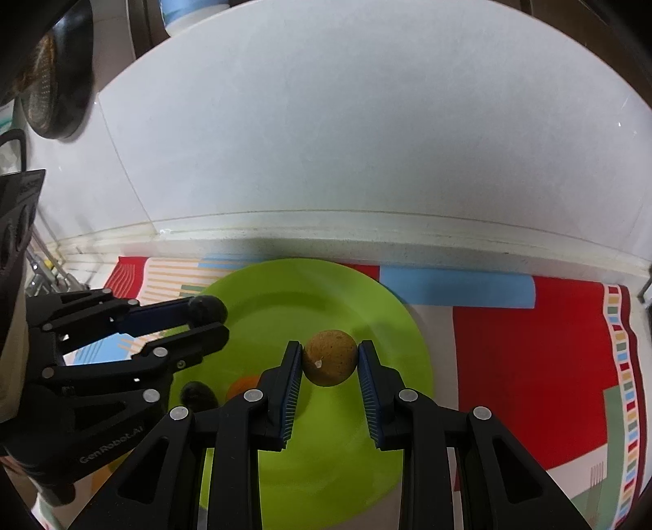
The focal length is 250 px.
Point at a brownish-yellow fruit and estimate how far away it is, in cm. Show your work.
Location: (329, 357)
Edge pixels: (329, 330), (329, 386)
Apparent span = 386 - 330 = 56 px
True span: about 2.6 cm
Distance = focal length * true span / apparent span = 250 * 2.6 / 56 = 11.6 cm
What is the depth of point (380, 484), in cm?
10.5
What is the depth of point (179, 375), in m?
0.17
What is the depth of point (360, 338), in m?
0.18
